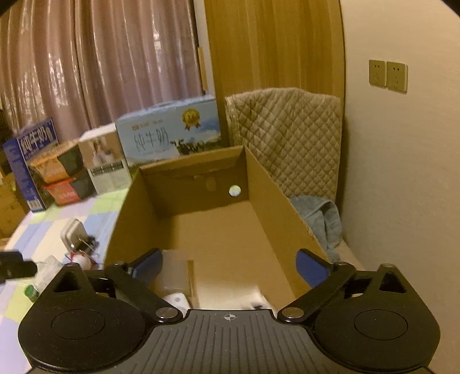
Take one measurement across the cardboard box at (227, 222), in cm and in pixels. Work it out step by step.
Physical span ~ 23.6 cm
Opposite edges: (195, 292), (256, 160)
Span in pixels = sqrt((256 - 195)**2 + (292 - 160)**2) = 145 px
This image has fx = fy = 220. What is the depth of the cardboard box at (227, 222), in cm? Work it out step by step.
Distance from the camera = focal length * physical span / span in pixels = 220 * 23.6 / 145 = 35.8 cm
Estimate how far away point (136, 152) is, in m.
0.542
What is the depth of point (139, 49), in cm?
112.1
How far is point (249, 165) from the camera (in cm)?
40.2
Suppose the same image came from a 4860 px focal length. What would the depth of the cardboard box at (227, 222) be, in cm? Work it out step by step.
Distance from the camera = focal length * physical span / span in pixels = 4860 * 23.6 / 145 = 791.0 cm
